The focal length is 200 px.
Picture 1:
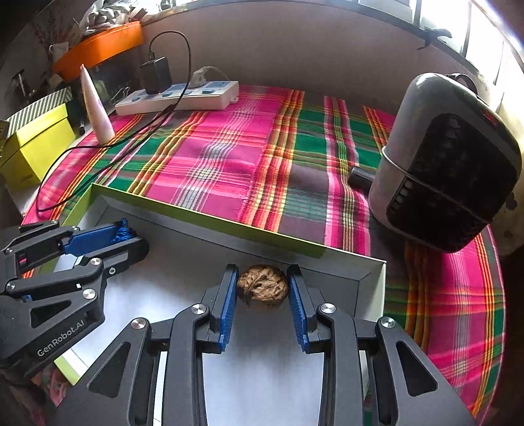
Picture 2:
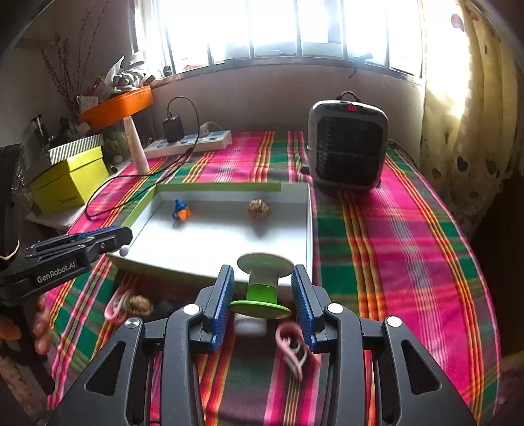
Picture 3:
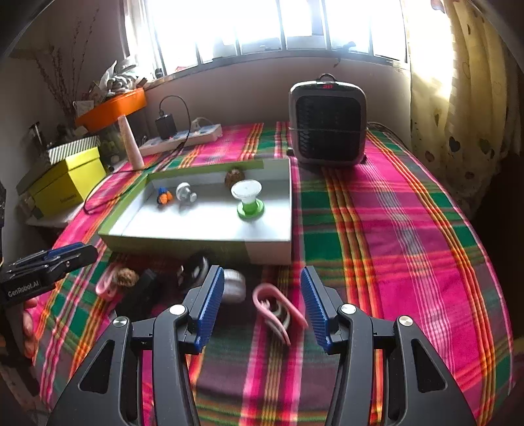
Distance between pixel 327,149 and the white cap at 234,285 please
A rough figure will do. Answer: roughly 232 millimetres
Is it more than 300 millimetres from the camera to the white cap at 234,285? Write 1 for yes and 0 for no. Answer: 0
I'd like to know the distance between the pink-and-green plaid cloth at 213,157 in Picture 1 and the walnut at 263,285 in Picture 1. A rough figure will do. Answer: roughly 145 millimetres
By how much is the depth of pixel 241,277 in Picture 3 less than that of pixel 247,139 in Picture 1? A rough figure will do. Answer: 63 millimetres
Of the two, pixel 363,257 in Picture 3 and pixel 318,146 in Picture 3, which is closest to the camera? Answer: pixel 363,257 in Picture 3
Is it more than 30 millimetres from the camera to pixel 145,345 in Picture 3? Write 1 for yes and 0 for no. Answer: 1
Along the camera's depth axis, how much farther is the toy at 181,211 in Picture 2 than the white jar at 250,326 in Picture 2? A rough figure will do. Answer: roughly 125 millimetres
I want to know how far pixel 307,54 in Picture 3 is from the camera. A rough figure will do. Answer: roughly 433 millimetres
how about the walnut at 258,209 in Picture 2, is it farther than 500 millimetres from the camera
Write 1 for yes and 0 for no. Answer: 0
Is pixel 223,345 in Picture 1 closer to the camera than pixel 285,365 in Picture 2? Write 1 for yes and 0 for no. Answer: 1
